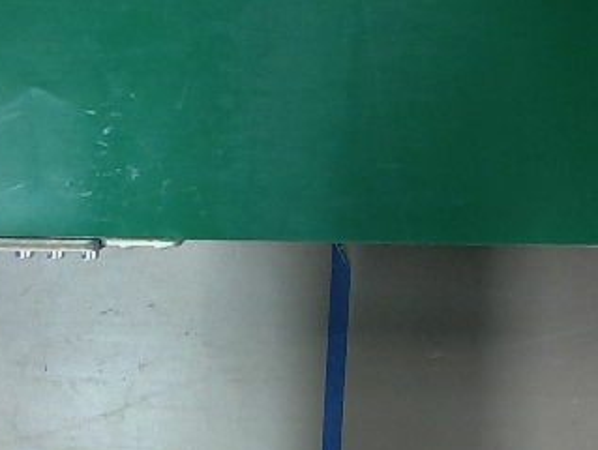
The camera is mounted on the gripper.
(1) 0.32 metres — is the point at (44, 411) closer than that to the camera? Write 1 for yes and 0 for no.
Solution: 0
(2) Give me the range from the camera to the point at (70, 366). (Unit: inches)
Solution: About 17.6 inches
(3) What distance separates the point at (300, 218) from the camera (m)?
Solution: About 0.370 metres
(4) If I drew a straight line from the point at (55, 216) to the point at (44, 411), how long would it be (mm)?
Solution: About 134 millimetres
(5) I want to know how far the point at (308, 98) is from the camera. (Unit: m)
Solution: About 0.366 metres
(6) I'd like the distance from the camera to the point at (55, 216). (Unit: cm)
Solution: About 36.7 centimetres
